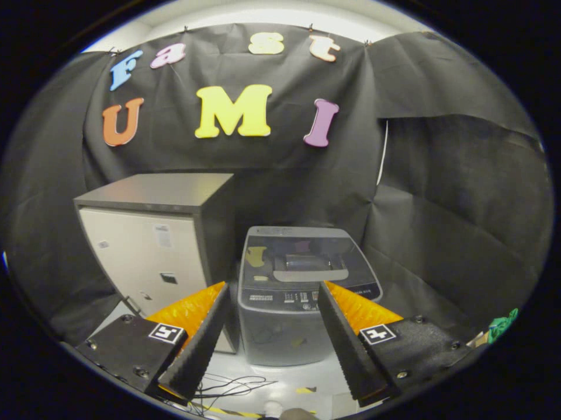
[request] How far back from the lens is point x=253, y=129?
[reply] around 73.6 cm
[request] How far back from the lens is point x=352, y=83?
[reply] around 66.8 cm
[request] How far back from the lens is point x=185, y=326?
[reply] around 7.6 cm
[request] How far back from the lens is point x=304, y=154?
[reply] around 83.4 cm
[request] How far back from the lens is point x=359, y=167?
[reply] around 85.1 cm
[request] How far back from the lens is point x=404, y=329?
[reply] around 6.2 cm
